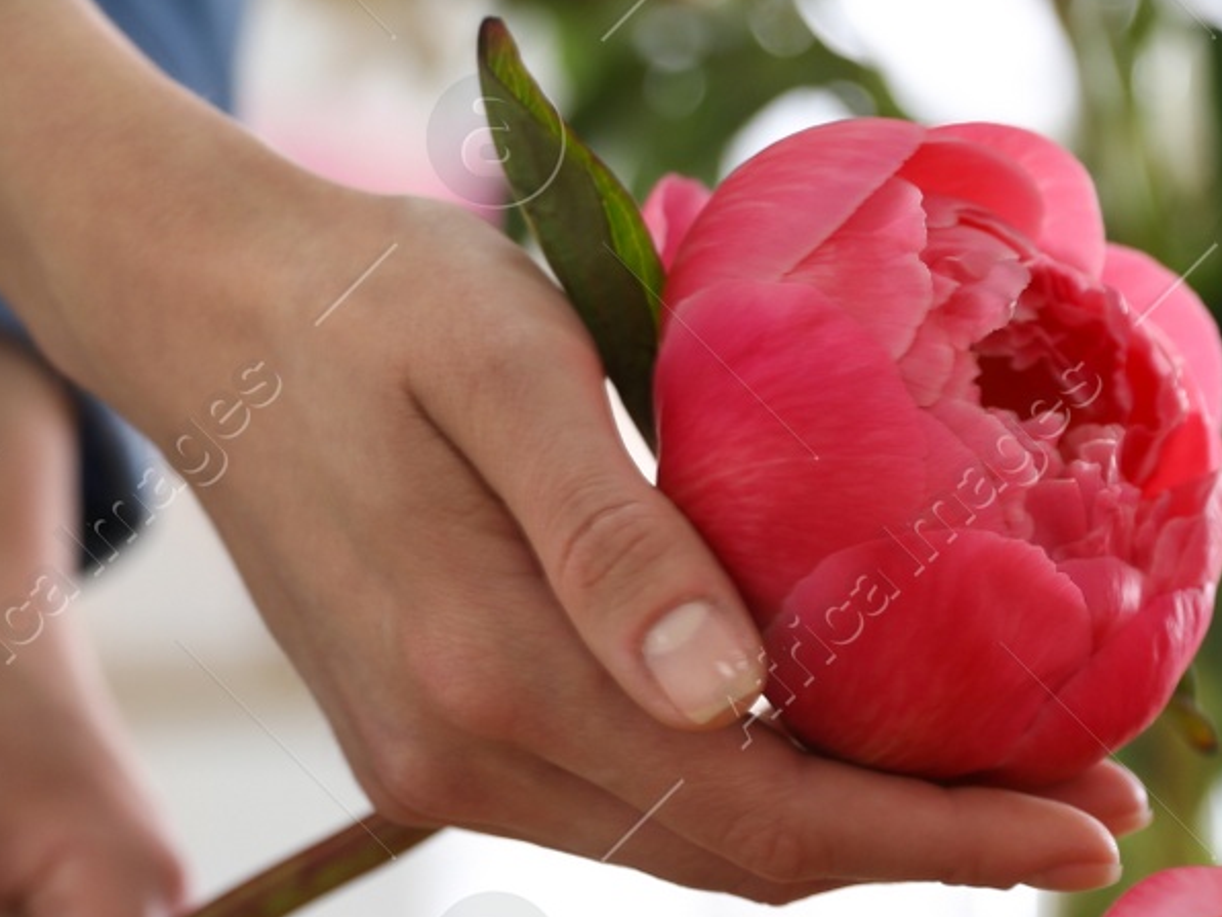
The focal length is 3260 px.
How far is the point at <234, 187> from the pink peony bud at <944, 442>?
A. 0.139 meters
B. 0.199 meters
=> A
At what distance from the camera does the pink peony bud at <944, 442> appear?
A. 0.522 meters
B. 2.138 meters
C. 1.056 meters
=> A
I want to know how far the point at <1069, 364> is from the point at <359, 548>.
A. 0.584 meters
B. 0.125 meters
C. 0.058 meters
D. 0.270 meters
=> B
please estimate depth for the point at <234, 187>
A. 0.567 meters
B. 0.904 meters
C. 0.223 meters
D. 0.355 meters
=> A
I'd like the distance from the camera to the point at <1073, 357>.
A. 0.552 meters
B. 0.358 meters
=> A
Give the depth of the point at <359, 548> relative to the camera.
A. 0.554 meters
B. 0.346 meters
=> A
How far away from the viewer does the point at <1069, 364> sit?
A. 0.552 meters
B. 0.877 meters
=> A
